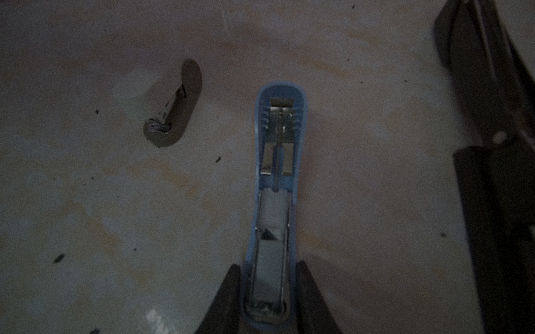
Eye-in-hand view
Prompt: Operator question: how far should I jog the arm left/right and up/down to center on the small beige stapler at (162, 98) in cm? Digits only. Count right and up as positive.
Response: [-6.5, 7.0]

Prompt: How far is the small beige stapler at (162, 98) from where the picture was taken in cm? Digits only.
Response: 12.1

